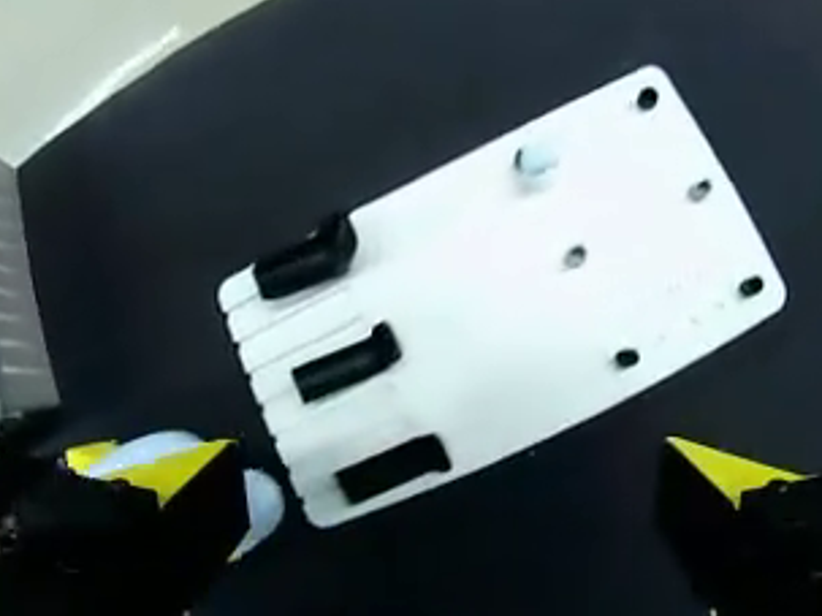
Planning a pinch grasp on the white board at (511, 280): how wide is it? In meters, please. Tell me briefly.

Side to side, the width of the white board at (511, 280) is about 0.159 m.

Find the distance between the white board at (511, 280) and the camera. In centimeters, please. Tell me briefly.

Along the camera's viewing axis, the white board at (511, 280) is 30.9 cm out.

